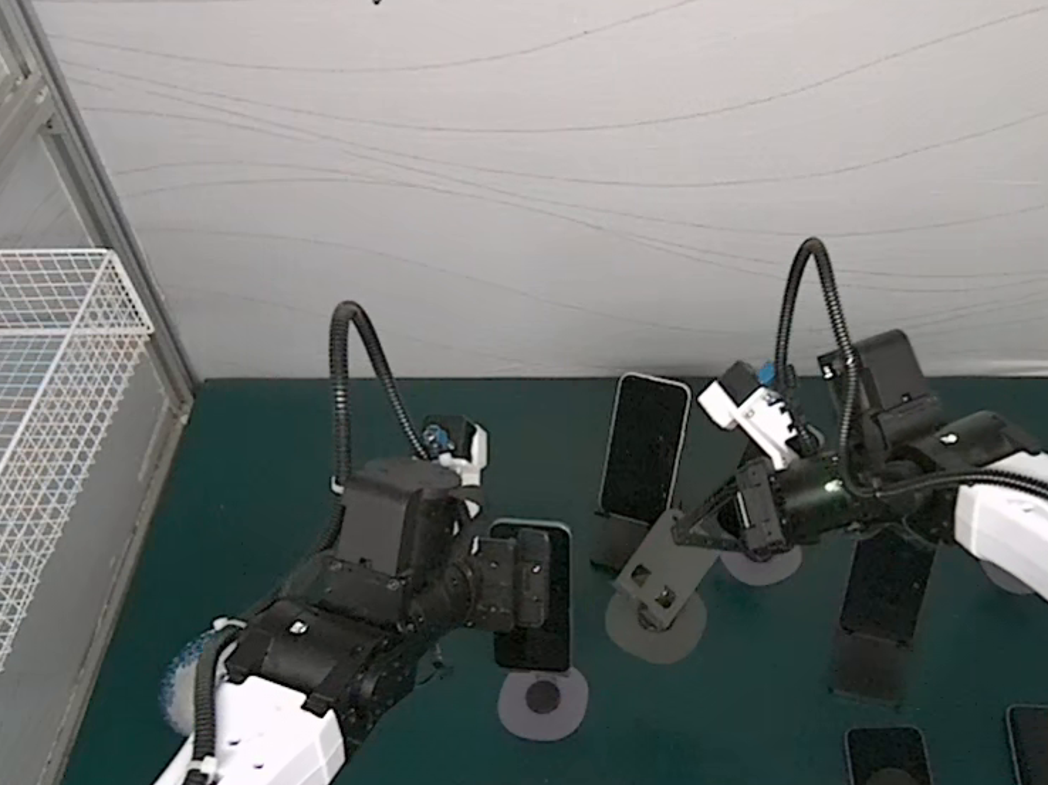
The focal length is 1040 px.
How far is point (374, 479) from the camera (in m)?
0.591
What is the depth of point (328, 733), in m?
0.525
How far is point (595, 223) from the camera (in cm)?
111.8
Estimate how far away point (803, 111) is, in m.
0.987
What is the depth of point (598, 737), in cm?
95.1
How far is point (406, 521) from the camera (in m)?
0.585
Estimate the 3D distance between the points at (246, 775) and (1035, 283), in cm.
99.9
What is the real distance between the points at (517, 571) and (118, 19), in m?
0.648
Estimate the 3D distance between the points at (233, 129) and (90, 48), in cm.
13.5
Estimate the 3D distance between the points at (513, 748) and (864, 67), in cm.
71.1
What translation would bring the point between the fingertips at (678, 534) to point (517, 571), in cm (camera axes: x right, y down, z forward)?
-11.6, 2.0, -10.1
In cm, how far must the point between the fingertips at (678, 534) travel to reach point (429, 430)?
23.5
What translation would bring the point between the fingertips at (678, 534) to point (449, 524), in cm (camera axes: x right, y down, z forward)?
-14.4, -1.7, -21.1
